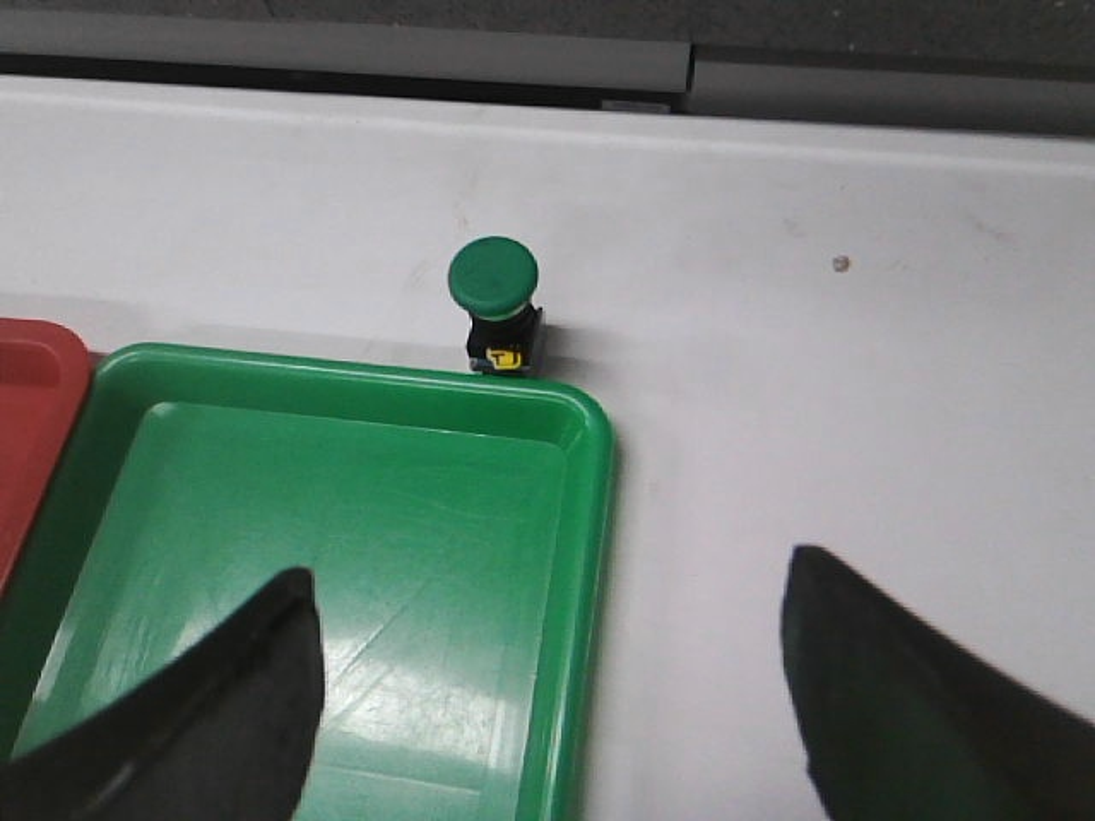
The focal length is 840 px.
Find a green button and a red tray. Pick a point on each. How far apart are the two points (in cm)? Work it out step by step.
Green button: at (491, 272), depth: about 35.0 cm
Red tray: at (43, 358), depth: about 40.7 cm
Difference in the image plane: about 22.0 cm
Depth difference = 40.7 - 35.0 = 5.7 cm
Distance = sqrt(difference in the image plane^2 + depth difference^2) = sqrt(22.0^2 + 5.7^2) = 22.7 cm
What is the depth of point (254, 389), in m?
0.40
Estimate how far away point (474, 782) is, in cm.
33.3
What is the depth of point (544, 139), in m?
0.48
